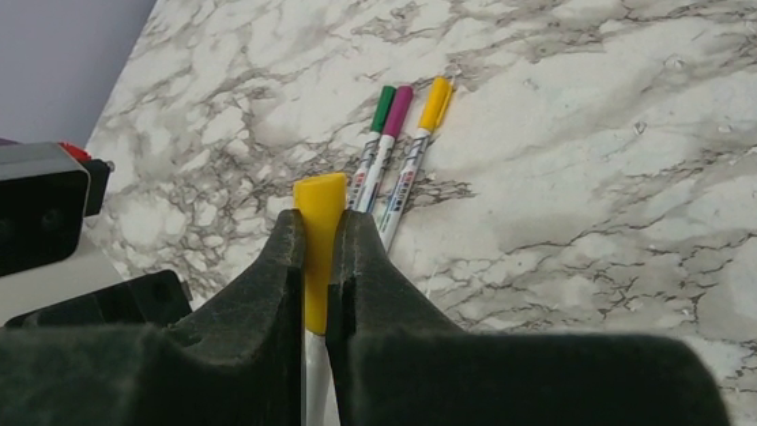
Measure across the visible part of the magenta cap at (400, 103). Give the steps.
Real size ≈ 4.0 cm
Opposite edges: (391, 134), (407, 85)
Size in the image = √((407 − 391)² + (134 − 85)²) = 52 px
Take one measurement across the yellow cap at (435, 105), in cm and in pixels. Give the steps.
Real size ≈ 4.0 cm
Opposite edges: (427, 130), (445, 79)
Size in the image = √((445 − 427)² + (130 − 79)²) = 54 px
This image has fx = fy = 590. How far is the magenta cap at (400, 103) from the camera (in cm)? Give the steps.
Depth = focal length × real size ÷ size in the image = 590 × 4.0 ÷ 52 = 45.4 cm
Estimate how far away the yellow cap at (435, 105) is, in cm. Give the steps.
Depth = focal length × real size ÷ size in the image = 590 × 4.0 ÷ 54 = 43.7 cm
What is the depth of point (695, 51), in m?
0.332
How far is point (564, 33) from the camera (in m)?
0.392
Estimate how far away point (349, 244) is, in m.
0.116
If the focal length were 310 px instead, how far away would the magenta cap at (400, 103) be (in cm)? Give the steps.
Depth = focal length × real size ÷ size in the image = 310 × 4.0 ÷ 52 = 23.8 cm
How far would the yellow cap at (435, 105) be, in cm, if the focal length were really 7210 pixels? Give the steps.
Depth = focal length × real size ÷ size in the image = 7210 × 4.0 ÷ 54 = 534.1 cm
